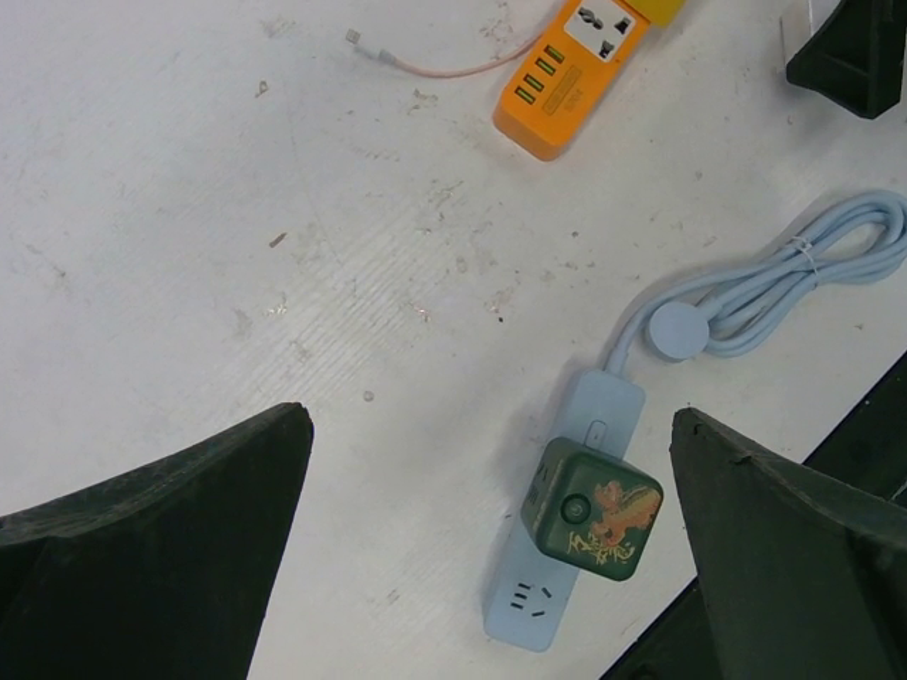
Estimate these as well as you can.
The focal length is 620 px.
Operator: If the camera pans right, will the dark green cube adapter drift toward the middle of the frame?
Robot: Yes.
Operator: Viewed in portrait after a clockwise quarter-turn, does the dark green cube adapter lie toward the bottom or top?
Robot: Bottom.
